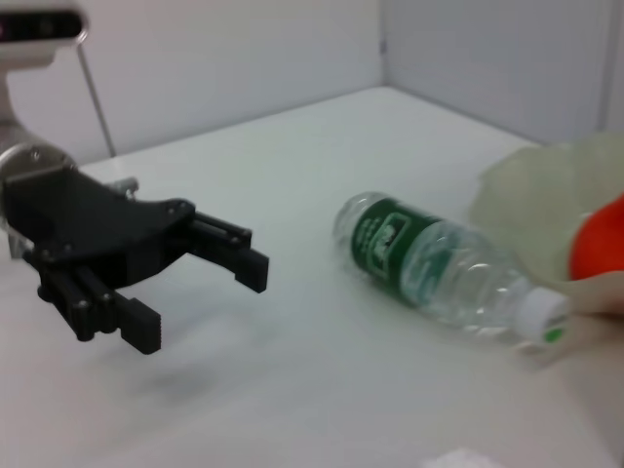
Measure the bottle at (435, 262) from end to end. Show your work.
True size ≈ 17.7 cm
Edges: (345, 204), (556, 340)
Size in pixels = √((556 - 345)² + (340 - 204)²) = 251 px
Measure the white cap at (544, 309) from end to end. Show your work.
True size ≈ 3.2 cm
Edges: (533, 342), (551, 289)
Size in pixels = √((551 - 533)² + (342 - 289)²) = 56 px
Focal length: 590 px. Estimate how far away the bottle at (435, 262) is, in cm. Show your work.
Distance = focal length × true size / size in pixels = 590 × 17.7 / 251 = 41.6 cm
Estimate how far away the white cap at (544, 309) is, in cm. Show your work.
Distance = focal length × true size / size in pixels = 590 × 3.2 / 56 = 33.7 cm
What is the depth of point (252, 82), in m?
0.808
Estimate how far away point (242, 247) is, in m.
0.344
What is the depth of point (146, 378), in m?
0.395
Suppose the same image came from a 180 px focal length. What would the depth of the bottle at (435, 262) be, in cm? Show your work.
Distance = focal length × true size / size in pixels = 180 × 17.7 / 251 = 12.7 cm
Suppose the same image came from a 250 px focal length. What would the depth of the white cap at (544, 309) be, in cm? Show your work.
Distance = focal length × true size / size in pixels = 250 × 3.2 / 56 = 14.3 cm
